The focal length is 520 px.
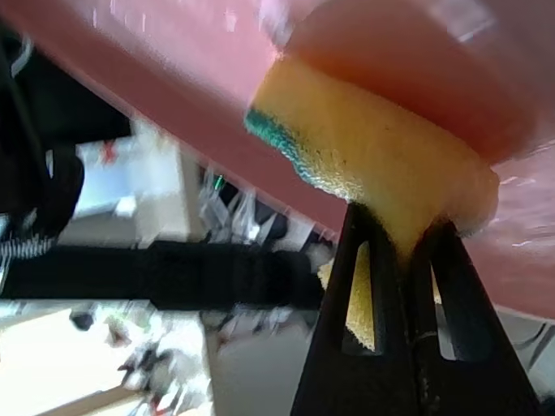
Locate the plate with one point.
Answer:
[148,49]

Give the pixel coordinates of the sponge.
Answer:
(367, 146)

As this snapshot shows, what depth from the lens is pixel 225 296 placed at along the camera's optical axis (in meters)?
0.57

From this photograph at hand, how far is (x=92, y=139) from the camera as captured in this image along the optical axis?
1.39 metres

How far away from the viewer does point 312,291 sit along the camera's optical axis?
23.46 inches

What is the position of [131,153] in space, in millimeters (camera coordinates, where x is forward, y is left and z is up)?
(1538, 403, 153)

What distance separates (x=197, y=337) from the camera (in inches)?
58.56

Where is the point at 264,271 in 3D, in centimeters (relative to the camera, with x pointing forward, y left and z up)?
(59.2, 1.3, -7.1)

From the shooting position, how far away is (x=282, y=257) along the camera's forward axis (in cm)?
60.0

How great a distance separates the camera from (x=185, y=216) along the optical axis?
50.60 inches

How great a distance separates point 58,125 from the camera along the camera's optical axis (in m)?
1.31

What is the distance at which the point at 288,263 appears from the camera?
23.81 inches
